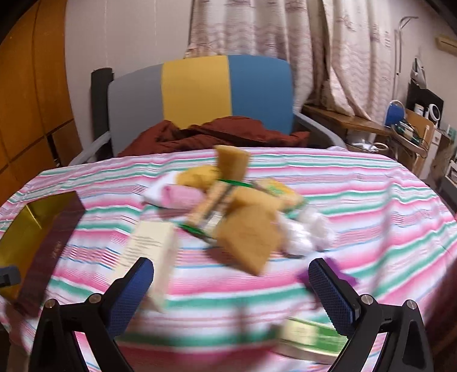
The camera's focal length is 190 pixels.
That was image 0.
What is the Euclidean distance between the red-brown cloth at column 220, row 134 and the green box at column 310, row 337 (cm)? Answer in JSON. {"value_cm": 61.5}
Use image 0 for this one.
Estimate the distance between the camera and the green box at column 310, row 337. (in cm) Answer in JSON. {"value_cm": 10.7}
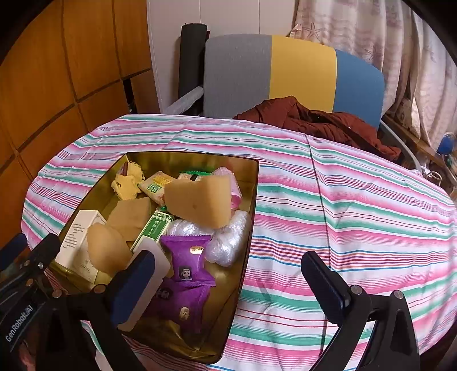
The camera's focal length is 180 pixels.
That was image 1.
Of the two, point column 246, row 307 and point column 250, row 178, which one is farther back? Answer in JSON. {"value": "point column 250, row 178"}
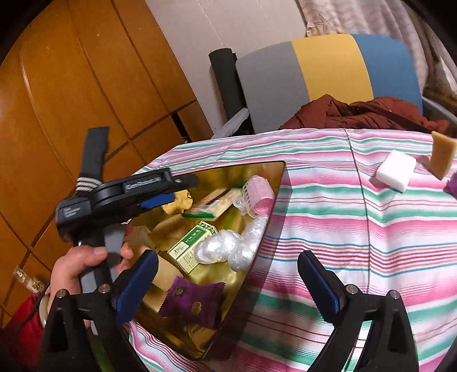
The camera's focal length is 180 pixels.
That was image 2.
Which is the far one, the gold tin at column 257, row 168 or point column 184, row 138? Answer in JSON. {"value": "point column 184, row 138"}
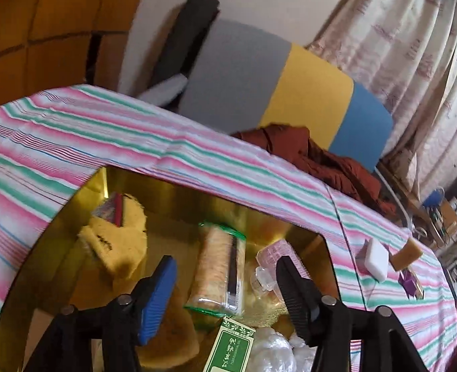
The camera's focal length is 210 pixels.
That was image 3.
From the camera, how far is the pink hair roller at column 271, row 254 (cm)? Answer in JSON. {"value_cm": 20.5}
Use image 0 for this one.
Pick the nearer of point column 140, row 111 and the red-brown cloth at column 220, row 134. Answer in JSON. {"value": "red-brown cloth at column 220, row 134"}
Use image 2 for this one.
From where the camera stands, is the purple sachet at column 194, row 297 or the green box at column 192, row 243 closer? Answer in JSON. {"value": "purple sachet"}
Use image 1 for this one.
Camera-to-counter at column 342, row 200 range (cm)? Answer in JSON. {"value_cm": 27.6}
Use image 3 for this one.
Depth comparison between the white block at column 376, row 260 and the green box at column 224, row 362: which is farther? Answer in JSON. {"value": "white block"}
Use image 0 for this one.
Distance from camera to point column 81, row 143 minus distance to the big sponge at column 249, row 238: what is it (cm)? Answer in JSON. {"value_cm": 101.5}
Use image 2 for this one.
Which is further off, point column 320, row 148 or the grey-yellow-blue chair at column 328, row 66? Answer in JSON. {"value": "grey-yellow-blue chair at column 328, row 66"}
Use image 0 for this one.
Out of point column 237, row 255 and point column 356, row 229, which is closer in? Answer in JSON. {"value": "point column 237, row 255"}
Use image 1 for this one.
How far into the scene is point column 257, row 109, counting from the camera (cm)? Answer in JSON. {"value_cm": 56.8}
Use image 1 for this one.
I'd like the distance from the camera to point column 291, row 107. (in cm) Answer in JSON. {"value_cm": 54.4}
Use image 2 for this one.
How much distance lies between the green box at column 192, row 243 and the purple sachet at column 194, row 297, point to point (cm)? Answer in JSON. {"value_cm": 8.2}
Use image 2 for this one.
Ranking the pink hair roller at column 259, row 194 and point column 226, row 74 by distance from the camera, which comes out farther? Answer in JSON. {"value": "point column 226, row 74"}
